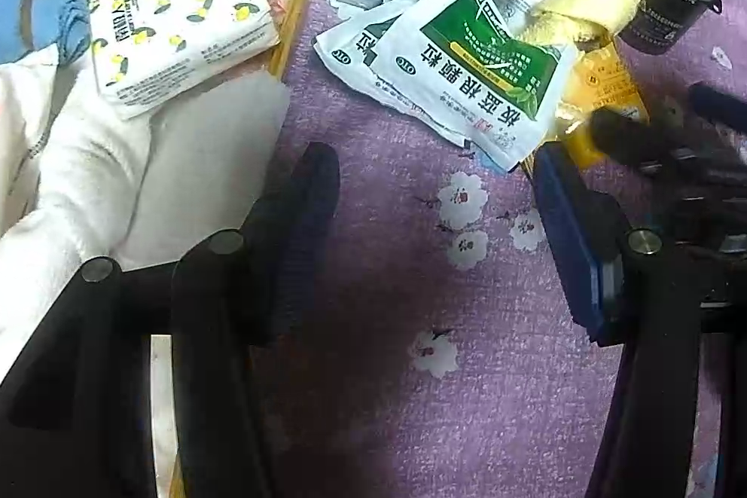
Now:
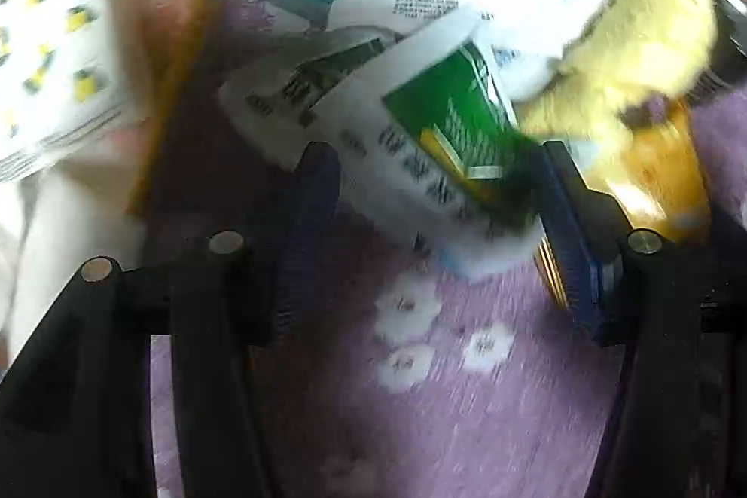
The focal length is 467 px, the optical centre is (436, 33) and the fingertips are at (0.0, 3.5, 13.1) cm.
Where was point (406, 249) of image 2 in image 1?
[456, 148]
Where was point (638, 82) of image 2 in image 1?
[588, 19]
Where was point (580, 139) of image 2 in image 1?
[550, 47]
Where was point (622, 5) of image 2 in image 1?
out of view
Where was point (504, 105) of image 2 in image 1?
[504, 28]
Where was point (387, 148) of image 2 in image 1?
[429, 62]
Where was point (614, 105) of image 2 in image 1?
[571, 33]
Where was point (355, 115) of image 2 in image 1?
[405, 44]
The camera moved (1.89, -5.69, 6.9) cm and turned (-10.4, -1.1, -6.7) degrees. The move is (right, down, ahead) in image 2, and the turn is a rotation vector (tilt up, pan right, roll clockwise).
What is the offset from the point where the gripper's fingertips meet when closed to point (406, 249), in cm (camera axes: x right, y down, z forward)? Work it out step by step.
Same point in image 1: (456, 148)
Lens distortion: too large to triangulate
Depth ≈ 14.9 cm
Right of the camera ≈ -1.0 cm
Down from the camera ≈ 7.5 cm
Offset = (right, down, depth) - fingertips = (-1.0, 7.5, 14.9) - (0.0, 3.5, 13.1) = (-1.0, 4.0, 1.8) cm
Between the fingers? no
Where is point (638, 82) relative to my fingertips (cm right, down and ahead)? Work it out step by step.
Same point in image 1: (588, 19)
Lens distortion: small
Corrected for the turn = (588, 19) rotated by (10.4, 1.1, 6.7) degrees = (607, -48)
Disparity in y = -48 - 82 = -130 px
Pixels from centre = -48 - 33 = -81 px
Depth = (focal length · move down - pixels from centre · move ahead) / disparity = (467 · (-5.69) - (-81) · 6.9) / (-130) = (-2657.23 - (-558.9)) / (-130) = -2098.33 / (-130) = 16.1 cm
Right of the camera ≈ 7.6 cm
Down from the camera ≈ 1.8 cm
Offset = (right, down, depth) - fingertips = (7.6, 1.8, 16.1) - (0.0, 3.5, 13.1) = (7.6, -1.7, 3.0) cm
Between the fingers? no
